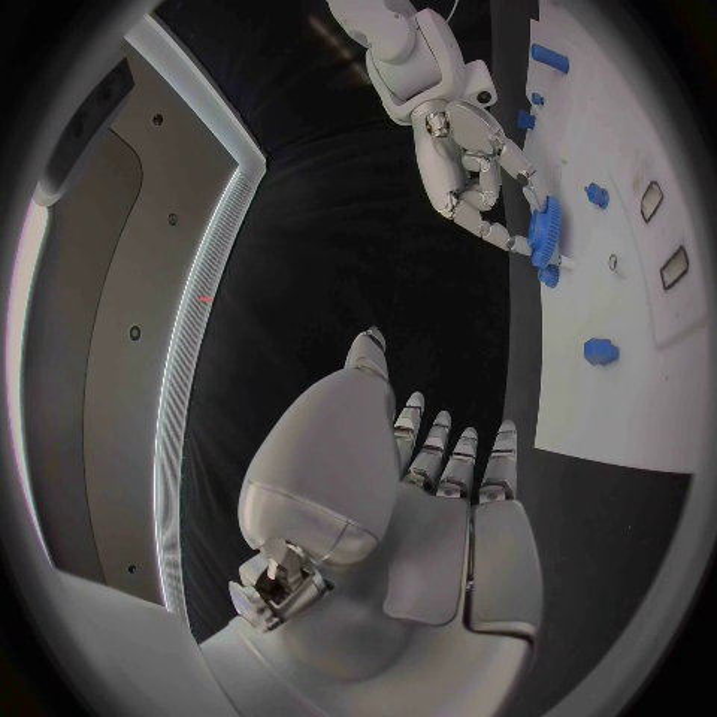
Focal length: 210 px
Which is nearer to us in this shot, the spot at pixel <314, 168> or the spot at pixel <481, 439>?
Answer:
the spot at pixel <481, 439>
Under 0.47 metres from the camera, the spot at pixel <188, 336>?
Answer:
no
Which object, the spot at pixel <250, 271> or the spot at pixel <269, 160>, has more distance to the camera?
Answer:
the spot at pixel <269, 160>
In terms of depth, which comes first from the camera: the spot at pixel <191, 341> or the spot at pixel <251, 424>?
Answer:
the spot at pixel <251, 424>
